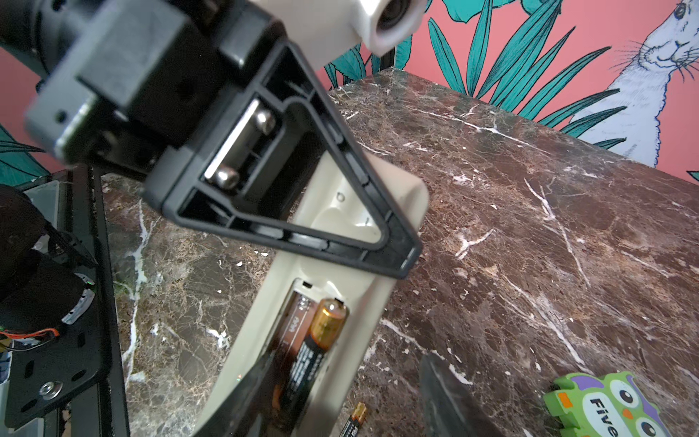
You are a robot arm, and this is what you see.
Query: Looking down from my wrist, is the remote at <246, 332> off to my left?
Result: yes
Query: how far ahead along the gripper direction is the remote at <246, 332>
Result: 0.008 m ahead.
